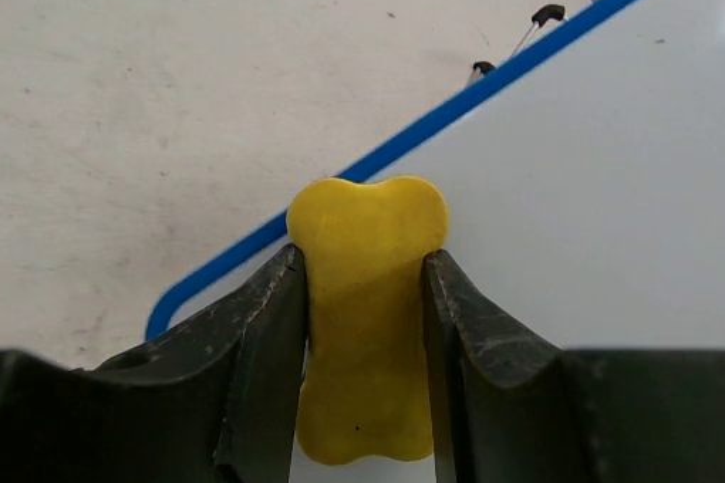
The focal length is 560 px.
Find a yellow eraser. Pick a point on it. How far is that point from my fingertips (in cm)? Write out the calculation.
Where the fingertips would meet: pixel (367, 260), depth ~ 14.9 cm
Yellow eraser: pixel (364, 237), depth ~ 13.6 cm
Ahead = object depth - fingertip depth = 13.6 - 14.9 = -1.3 cm
Right of the fingertips ~ 0.0 cm
Down from the fingertips ~ -0.7 cm
Distance = sqrt(ahead**2 + right**2 + down**2) = sqrt((-1.3)**2 + 0.0**2 + (-0.7)**2) = 1.5 cm
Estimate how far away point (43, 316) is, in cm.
23.5
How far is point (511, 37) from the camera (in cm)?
57.8
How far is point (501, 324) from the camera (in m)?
0.092
